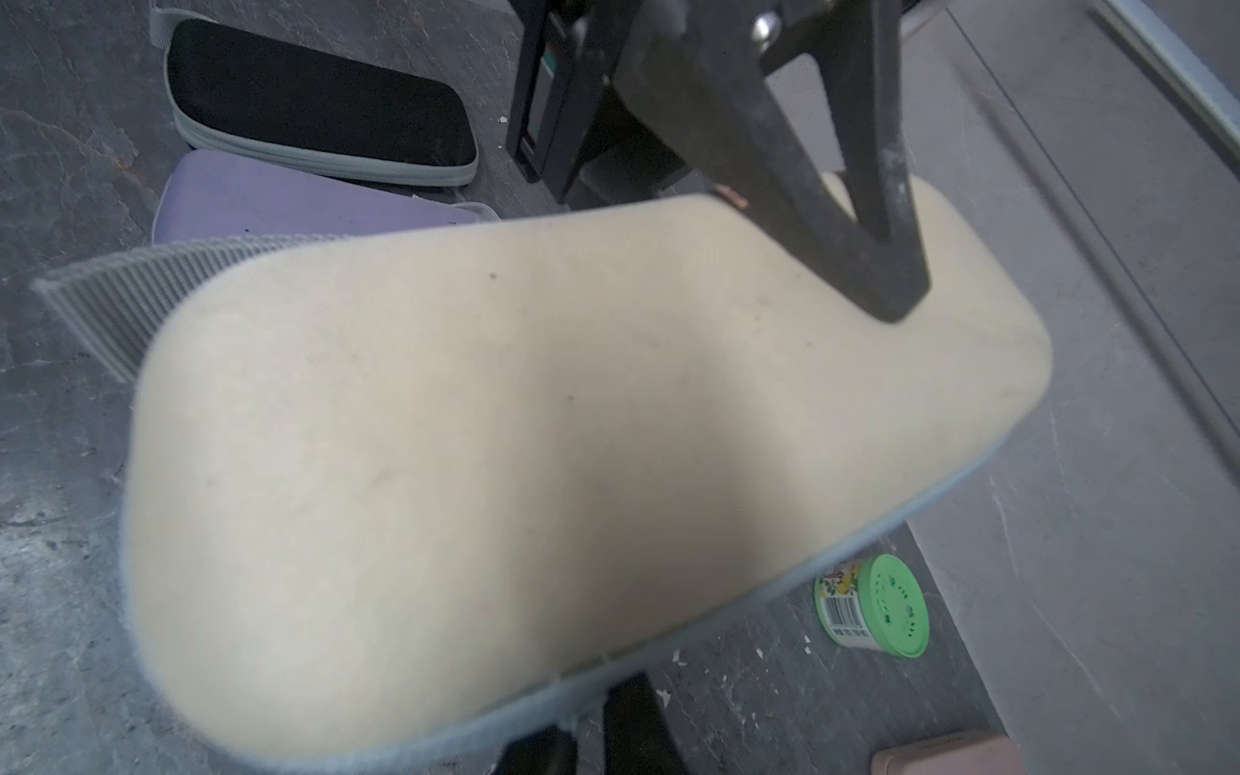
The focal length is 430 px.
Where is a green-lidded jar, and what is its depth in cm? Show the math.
Pixel: (867, 599)
Endpoints: (822, 625), (924, 599)
Size in the image = sqrt((924 - 822)**2 + (625 - 599)**2) = 105 px
Real size ~ 8.2 cm
Distance from the camera = focal length * real size / size in the image = 430 * 8.2 / 105 = 33.6 cm
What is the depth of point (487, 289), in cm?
7.6
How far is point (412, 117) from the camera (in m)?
0.302
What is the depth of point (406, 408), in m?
0.062
